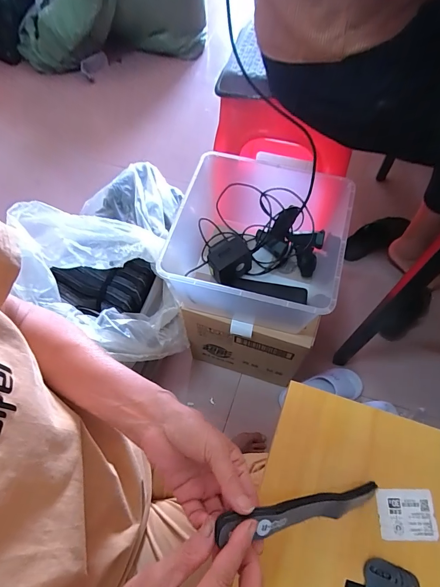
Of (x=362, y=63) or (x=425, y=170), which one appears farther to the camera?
(x=425, y=170)

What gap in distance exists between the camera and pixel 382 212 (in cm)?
137.6

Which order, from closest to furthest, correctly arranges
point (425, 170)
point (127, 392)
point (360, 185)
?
1. point (127, 392)
2. point (425, 170)
3. point (360, 185)

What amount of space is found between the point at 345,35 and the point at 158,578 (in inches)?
28.05

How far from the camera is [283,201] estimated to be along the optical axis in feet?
2.396

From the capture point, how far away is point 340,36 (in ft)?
1.863

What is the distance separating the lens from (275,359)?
74.2 cm

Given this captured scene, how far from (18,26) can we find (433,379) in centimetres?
218.1

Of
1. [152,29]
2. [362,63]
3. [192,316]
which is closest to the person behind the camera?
[362,63]

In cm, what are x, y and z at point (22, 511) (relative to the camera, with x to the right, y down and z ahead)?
(-13.5, 15.0, 20.2)

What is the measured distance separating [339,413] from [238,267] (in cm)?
38.3

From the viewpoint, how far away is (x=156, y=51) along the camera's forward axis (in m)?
1.783

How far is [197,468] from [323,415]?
0.529ft

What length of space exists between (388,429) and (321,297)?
14.22 inches

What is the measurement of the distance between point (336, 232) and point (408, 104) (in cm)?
22.8

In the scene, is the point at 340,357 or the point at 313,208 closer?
the point at 313,208

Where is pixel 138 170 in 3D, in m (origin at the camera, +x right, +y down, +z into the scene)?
(-0.205, -0.294, 0.920)

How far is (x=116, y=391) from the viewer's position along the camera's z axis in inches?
11.44

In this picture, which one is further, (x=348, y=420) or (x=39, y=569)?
(x=348, y=420)

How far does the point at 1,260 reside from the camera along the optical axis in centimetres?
27.0

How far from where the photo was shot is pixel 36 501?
0.708ft

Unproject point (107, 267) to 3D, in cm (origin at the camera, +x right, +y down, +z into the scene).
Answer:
(-24.7, -4.4, 75.8)

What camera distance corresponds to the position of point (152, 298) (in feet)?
2.575
